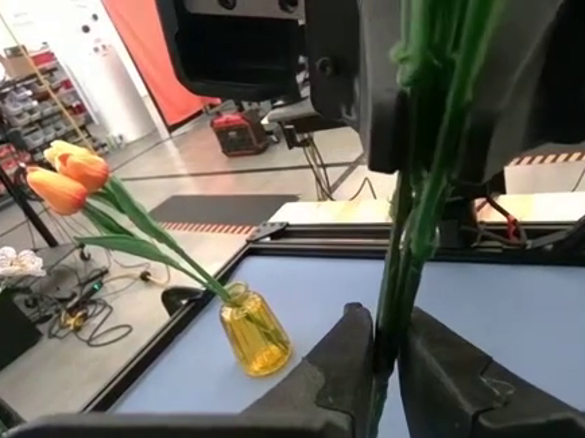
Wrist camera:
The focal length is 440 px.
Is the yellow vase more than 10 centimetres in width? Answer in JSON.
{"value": false}

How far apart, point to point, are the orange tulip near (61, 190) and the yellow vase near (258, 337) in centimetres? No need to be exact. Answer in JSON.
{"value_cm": 25}

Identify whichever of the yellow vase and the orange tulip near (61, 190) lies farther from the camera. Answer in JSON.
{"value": "yellow vase"}

